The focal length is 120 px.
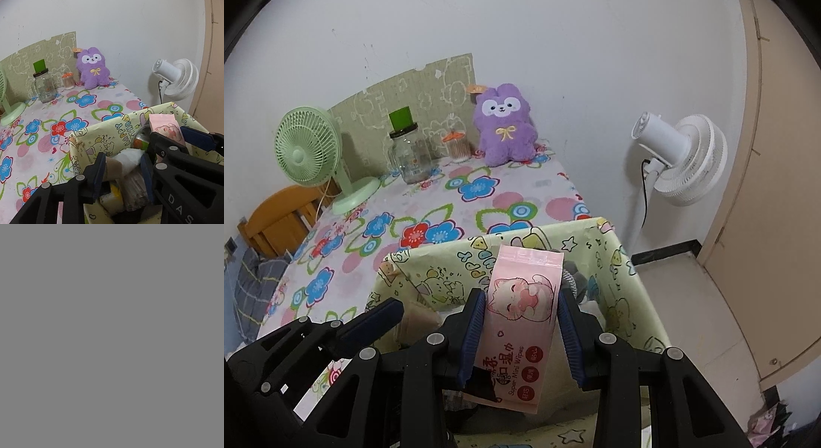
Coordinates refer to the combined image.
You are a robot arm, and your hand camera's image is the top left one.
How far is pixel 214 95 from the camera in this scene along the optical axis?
0.77 meters

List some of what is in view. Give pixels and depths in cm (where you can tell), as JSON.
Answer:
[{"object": "glass jar", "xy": [44, 85]}, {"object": "small swab jar", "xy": [68, 80], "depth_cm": 52.7}, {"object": "brown-and-white tissue pack", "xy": [122, 161]}, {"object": "white floor fan", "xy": [176, 77], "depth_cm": 60.5}, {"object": "flowered tablecloth", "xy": [44, 125], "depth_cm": 34.6}, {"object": "yellow-green fabric basket", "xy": [121, 125], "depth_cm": 18.3}]

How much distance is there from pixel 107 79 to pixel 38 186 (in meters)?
0.49

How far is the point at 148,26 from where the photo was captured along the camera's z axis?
57.0 centimetres

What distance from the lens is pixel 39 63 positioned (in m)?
0.39

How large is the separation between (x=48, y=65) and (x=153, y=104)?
0.83 meters

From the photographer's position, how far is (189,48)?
74.4 cm

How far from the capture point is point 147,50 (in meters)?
0.67

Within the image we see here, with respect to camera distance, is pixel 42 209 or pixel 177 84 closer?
pixel 42 209

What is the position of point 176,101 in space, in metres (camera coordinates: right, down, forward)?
(0.632, -0.117, 1.045)

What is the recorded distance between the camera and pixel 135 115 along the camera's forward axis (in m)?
0.19

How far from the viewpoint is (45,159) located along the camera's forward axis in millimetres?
239

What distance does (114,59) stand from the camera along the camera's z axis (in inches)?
25.09

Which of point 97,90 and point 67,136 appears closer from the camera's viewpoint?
point 67,136

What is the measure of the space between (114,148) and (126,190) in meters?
0.09

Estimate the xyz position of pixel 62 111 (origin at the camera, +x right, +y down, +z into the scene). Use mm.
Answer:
(-179, -6, 402)

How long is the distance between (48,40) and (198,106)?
1369mm

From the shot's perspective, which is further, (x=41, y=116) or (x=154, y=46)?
(x=154, y=46)
